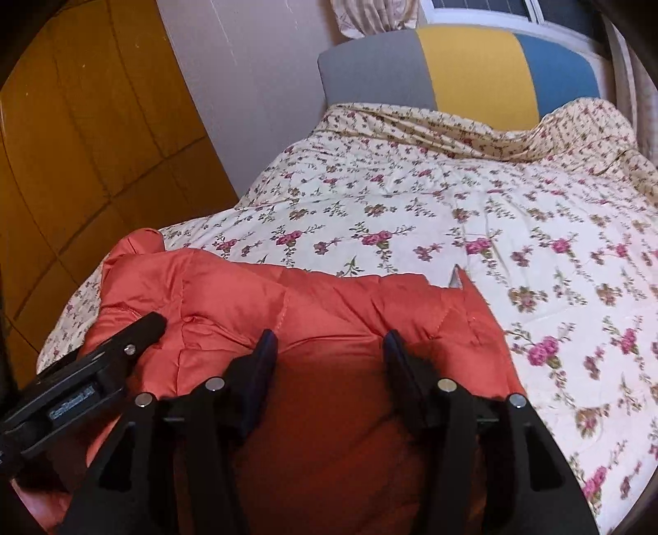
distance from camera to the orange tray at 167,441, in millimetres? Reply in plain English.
There isn't an orange tray in this view.

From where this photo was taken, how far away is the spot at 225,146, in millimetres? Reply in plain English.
Somewhere near 1339 mm.

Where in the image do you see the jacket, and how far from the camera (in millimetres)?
329,296, 139 mm

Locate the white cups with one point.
The camera can't see the white cups from here.

